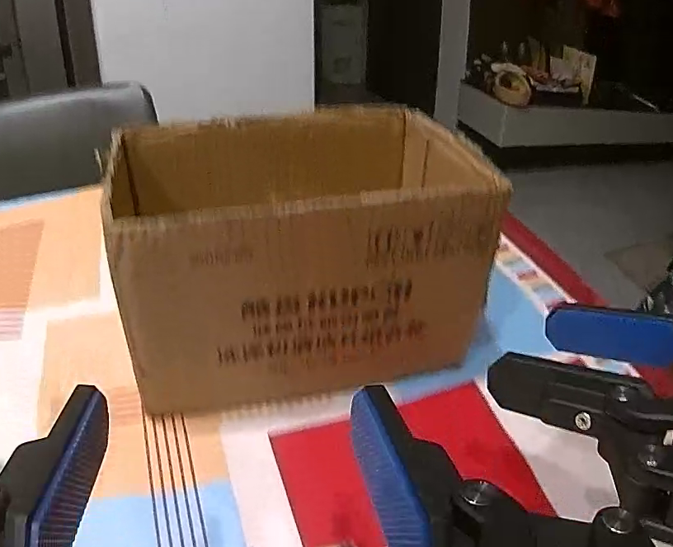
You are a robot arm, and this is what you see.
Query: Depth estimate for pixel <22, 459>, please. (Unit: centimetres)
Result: 7.6
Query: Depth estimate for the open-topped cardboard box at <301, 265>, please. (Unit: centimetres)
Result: 26.9
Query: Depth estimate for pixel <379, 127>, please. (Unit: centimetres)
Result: 39.4
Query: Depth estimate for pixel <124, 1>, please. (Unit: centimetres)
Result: 106.8
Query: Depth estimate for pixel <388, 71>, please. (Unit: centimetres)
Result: 317.1
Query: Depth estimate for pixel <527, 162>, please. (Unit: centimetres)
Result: 250.7
